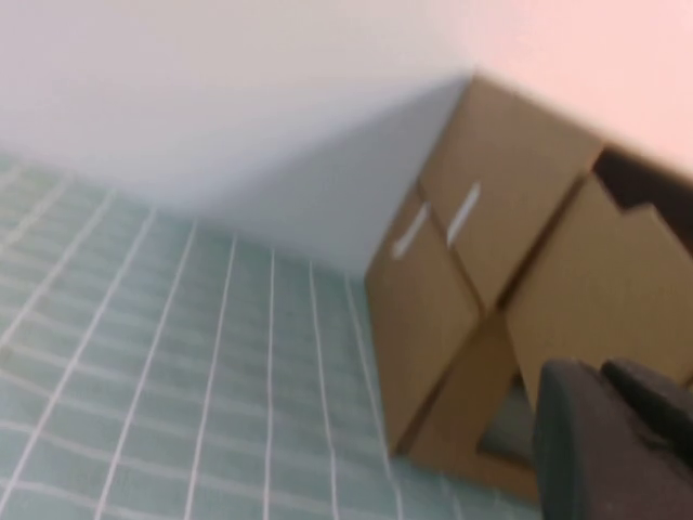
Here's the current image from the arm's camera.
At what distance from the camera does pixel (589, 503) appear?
7.3 cm
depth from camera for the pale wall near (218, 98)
64.3 cm
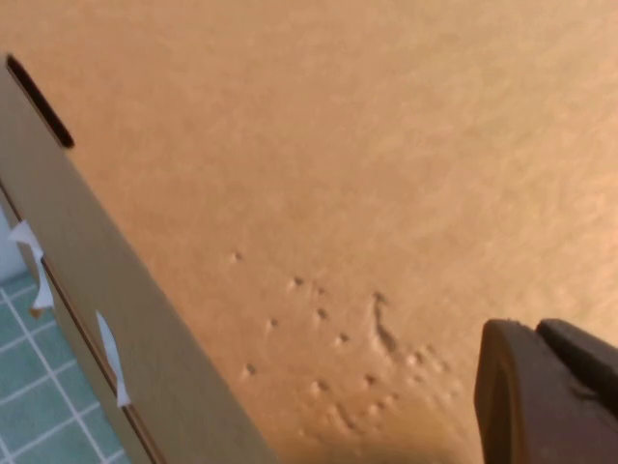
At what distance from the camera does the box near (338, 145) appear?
17.8 cm
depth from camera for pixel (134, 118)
17.4 cm
